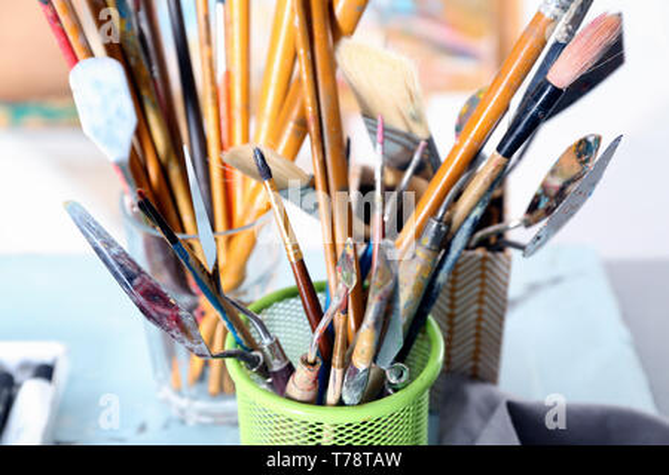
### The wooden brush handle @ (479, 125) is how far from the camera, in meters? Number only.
0.518

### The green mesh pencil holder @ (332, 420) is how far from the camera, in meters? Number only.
0.514

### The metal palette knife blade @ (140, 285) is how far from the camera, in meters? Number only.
0.492

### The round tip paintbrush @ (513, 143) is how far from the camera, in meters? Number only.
0.512

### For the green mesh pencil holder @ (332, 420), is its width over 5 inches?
No

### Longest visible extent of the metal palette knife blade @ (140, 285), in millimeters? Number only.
89

